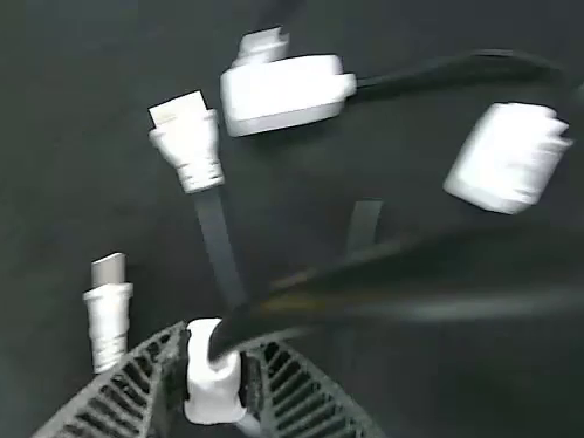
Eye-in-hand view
- the small white connector at (184, 134) width across: 31 millimeters
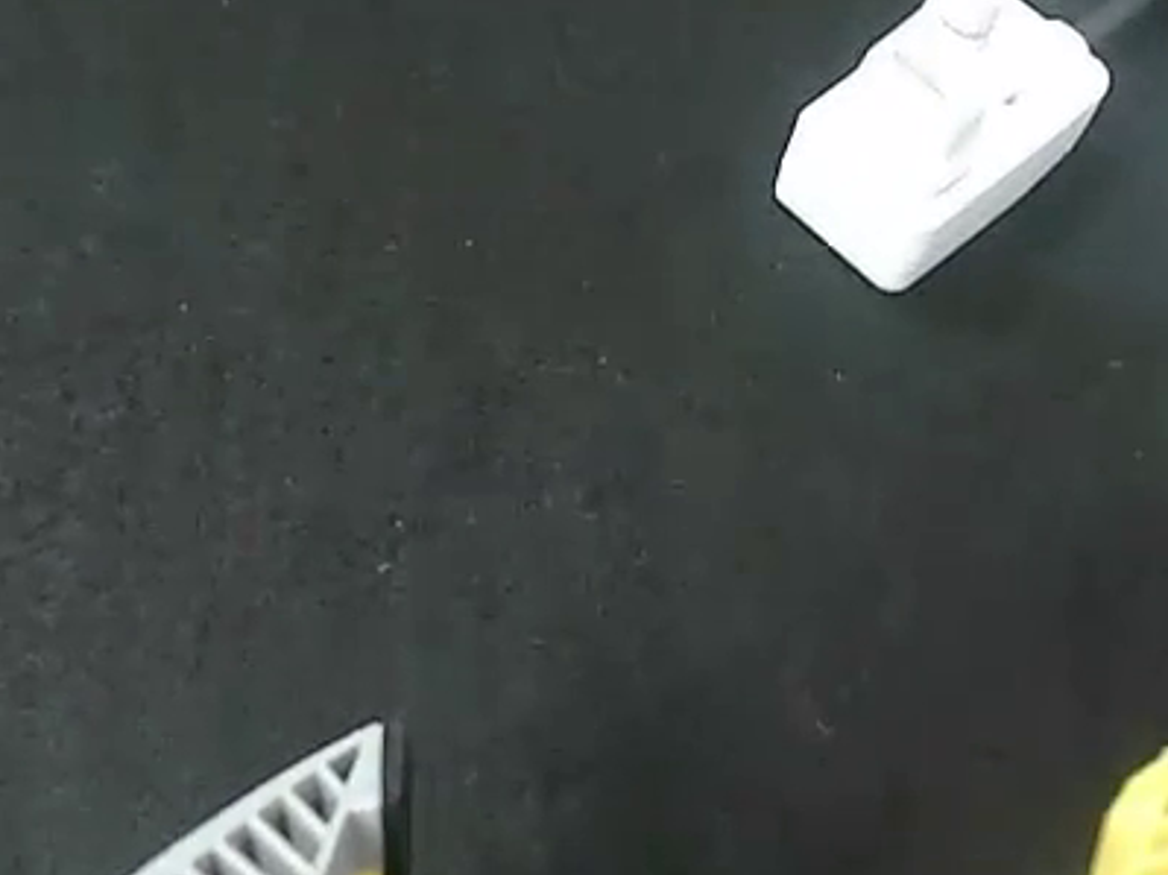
- the white plug at (973, 98) width across: 48 millimeters
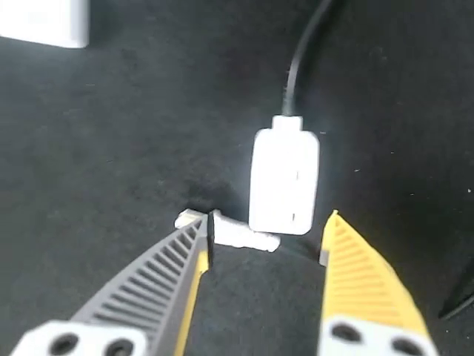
- the white connector at (285, 159) width across: 28 millimeters
